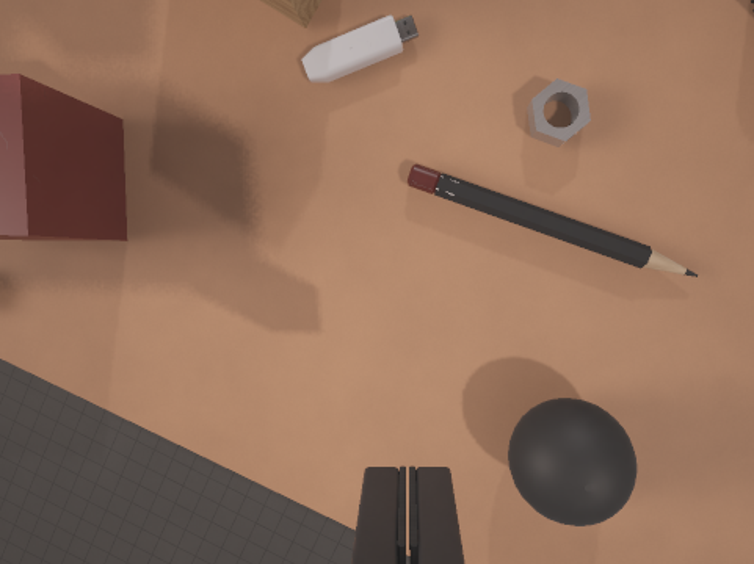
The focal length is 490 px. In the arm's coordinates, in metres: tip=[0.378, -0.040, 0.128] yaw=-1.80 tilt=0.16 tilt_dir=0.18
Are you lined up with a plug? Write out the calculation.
Plug: at (358, 49)
Where the gripper would land: (420, 397)
Gap right in the image ~ -0.024 m
Gap up in the image ~ 0.132 m
Image right, in the arm's axes = (cos(yaw), sin(yaw)) = (cos(-1.80), sin(-1.80)) = (-0.227, -0.974)
Image up, in the arm's axes = (-sin(yaw), cos(yaw)) = (0.974, -0.227)
Move = gap right * image right + gap up * image up = -0.024 * (-0.227, -0.974) + 0.132 * (0.974, -0.227) = (0.134, -0.007) m
Goal = tip + move = (0.378, -0.040) + (0.134, -0.007) = (0.512, -0.047) m
Distance to move = sqrt(0.134**2 + (-0.007)**2) = 0.134 m
Lined up (within 0.02 m)? 0.134 >= 0.02, so no
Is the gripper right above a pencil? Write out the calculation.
Pencil: at (541, 220)
Where the gripper would land: (420, 397)
Gap right in the image ~ 0.044 m
Gap up in the image ~ 0.070 m
Image right, in the arm's axes = (cos(yaw), sin(yaw)) = (cos(-1.80), sin(-1.80)) = (-0.227, -0.974)
Image up, in the arm's axes = (-sin(yaw), cos(yaw)) = (0.974, -0.227)
Move = gap right * image right + gap up * image up = 0.044 * (-0.227, -0.974) + 0.070 * (0.974, -0.227) = (0.058, -0.059) m
Goal = tip + move = (0.378, -0.040) + (0.058, -0.059) = (0.436, -0.099) m
Distance to move = sqrt(0.058**2 + (-0.059)**2) = 0.083 m
Lined up (within 0.02 m)? 0.083 >= 0.02, so no
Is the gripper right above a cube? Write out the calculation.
Cube: at (58, 166)
Where the gripper would land: (420, 397)
Gap right in the image ~ -0.121 m
Gap up in the image ~ 0.087 m
Image right, in the arm's axes = (cos(yaw), sin(yaw)) = (cos(-1.80), sin(-1.80)) = (-0.227, -0.974)
Image up, in the arm's axes = (-sin(yaw), cos(yaw)) = (0.974, -0.227)
Move = gap right * image right + gap up * image up = -0.121 * (-0.227, -0.974) + 0.087 * (0.974, -0.227) = (0.112, 0.098) m
Goal = tip + move = (0.378, -0.040) + (0.112, 0.098) = (0.490, 0.058) m
Distance to move = sqrt(0.112**2 + 0.098**2) = 0.149 m
Lined up (within 0.02 m)? 0.149 >= 0.02, so no
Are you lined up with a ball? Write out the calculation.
Ball: at (572, 461)
Where the gripper would land: (420, 397)
Gap right in the image ~ 0.049 m
Gap up in the image ~ -0.008 m
Image right, in the arm's axes = (cos(yaw), sin(yaw)) = (cos(-1.80), sin(-1.80)) = (-0.227, -0.974)
Image up, in the arm's axes = (-sin(yaw), cos(yaw)) = (0.974, -0.227)
Move = gap right * image right + gap up * image up = 0.049 * (-0.227, -0.974) + (-0.008) * (0.974, -0.227) = (-0.019, -0.046) m
Goal = tip + move = (0.378, -0.040) + (-0.019, -0.046) = (0.359, -0.086) m
Distance to move = sqrt((-0.019)**2 + (-0.046)**2) = 0.050 m
Lined up (within 0.02 m)? 0.050 >= 0.02, so no
